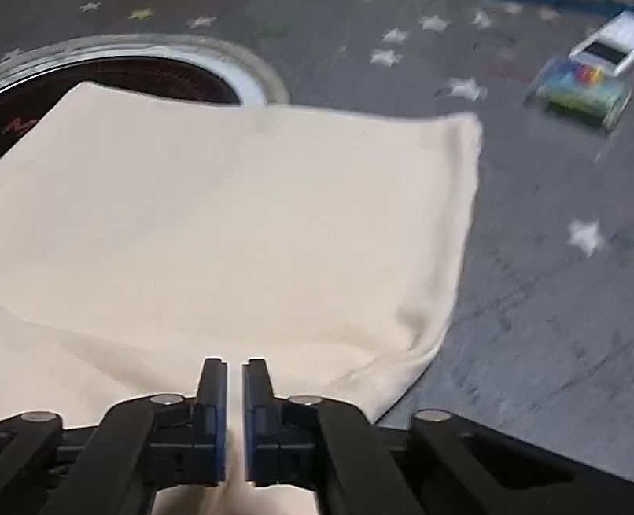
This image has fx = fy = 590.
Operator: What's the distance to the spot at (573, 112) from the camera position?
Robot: The camera is 367 millimetres from the spot at (573, 112).
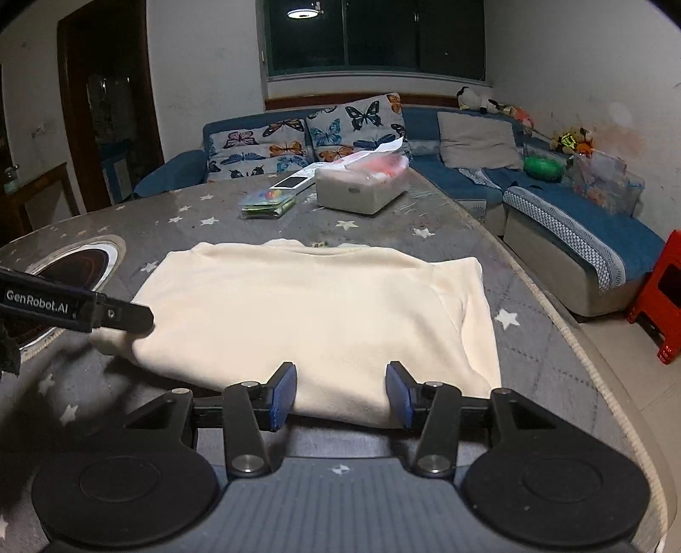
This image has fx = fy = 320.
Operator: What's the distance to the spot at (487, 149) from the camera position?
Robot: The camera is 1798 millimetres from the spot at (487, 149).
